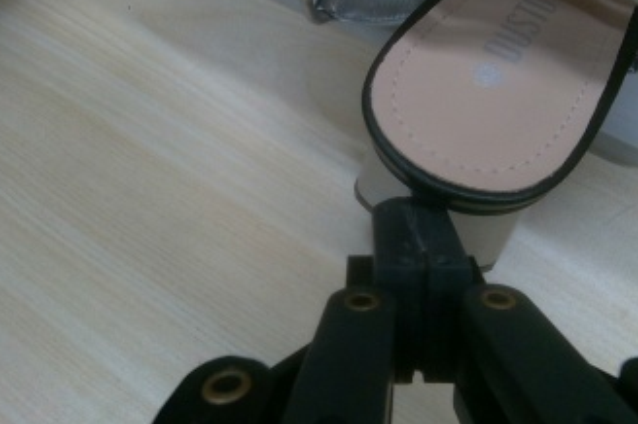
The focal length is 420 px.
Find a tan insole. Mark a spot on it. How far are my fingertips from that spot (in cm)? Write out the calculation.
Where the fingertips would meet: at (400, 227), depth ≈ 11.2 cm
Tan insole: at (493, 76), depth ≈ 10.2 cm
Forward = object depth − fingertip depth = 10.2 − 11.2 = -1.0 cm
Right of the fingertips ≈ 2.2 cm
Down from the fingertips ≈ -3.7 cm
Total distance = √(forward² + right² + down²) = √((-1.0)² + 2.2² + (-3.7)²) = 4.4 cm
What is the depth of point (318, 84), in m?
0.183
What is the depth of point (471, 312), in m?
0.069
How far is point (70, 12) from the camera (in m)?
0.205
